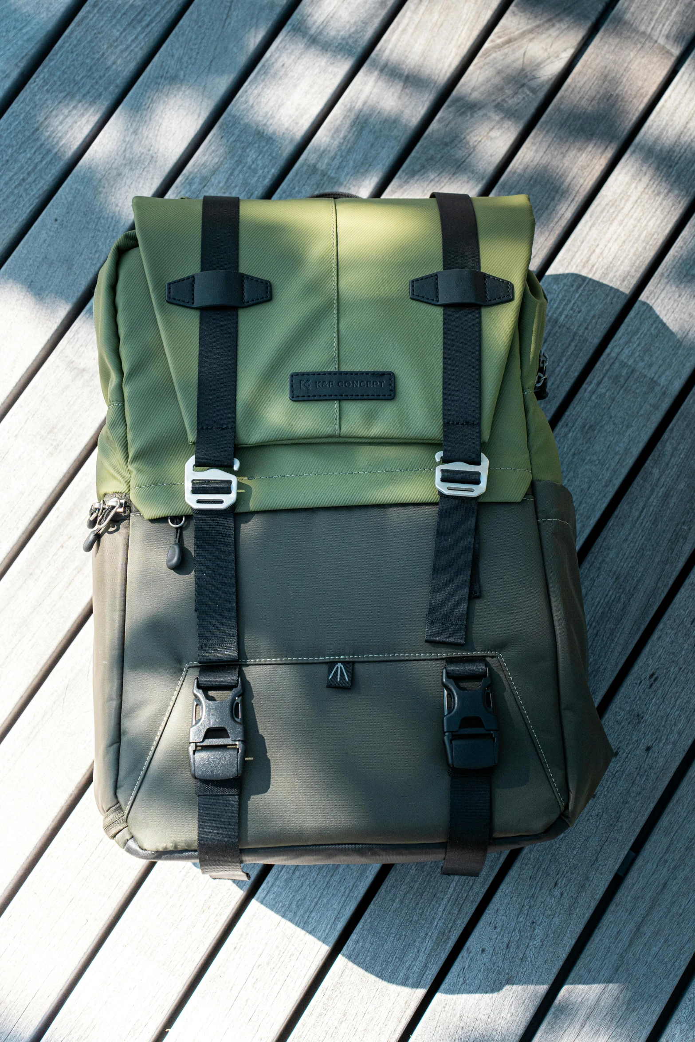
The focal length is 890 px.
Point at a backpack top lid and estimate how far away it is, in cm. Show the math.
Location: (311, 334)
Edge pixels: (101, 371), (542, 331)
Size in pixels = sqrt((542 - 101)^2 + (371 - 331)^2) = 443 px
Actual size ≈ 27.9 cm
Distance from the camera = focal length * actual size / size in pixels = 890 * 27.9 / 443 = 56.1 cm
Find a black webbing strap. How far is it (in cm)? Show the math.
Location: (220, 540)
Edge pixels: (215, 196), (220, 873)
Size in pixels = sqrt((220 - 215)^2 + (873 - 196)^2) = 677 px
Actual size ≈ 41.6 cm
Distance from the camera = focal length * actual size / size in pixels = 890 * 41.6 / 677 = 54.7 cm
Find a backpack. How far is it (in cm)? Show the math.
Location: (330, 542)
Edge pixels: (309, 198), (356, 859)
Size in pixels = sqrt((356 - 309)^2 + (859 - 198)^2) = 663 px
Actual size ≈ 41.3 cm
Distance from the camera = focal length * actual size / size in pixels = 890 * 41.3 / 663 = 55.4 cm
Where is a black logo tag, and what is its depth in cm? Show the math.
Location: (341, 385)
Edge pixels: (290, 387), (395, 385)
Size in pixels = sqrt((395 - 290)^2 + (387 - 385)^2) = 105 px
Actual size ≈ 6.5 cm
Distance from the camera = focal length * actual size / size in pixels = 890 * 6.5 / 105 = 55.1 cm
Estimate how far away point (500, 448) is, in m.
0.565
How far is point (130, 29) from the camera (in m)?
0.705
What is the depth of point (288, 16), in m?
0.714
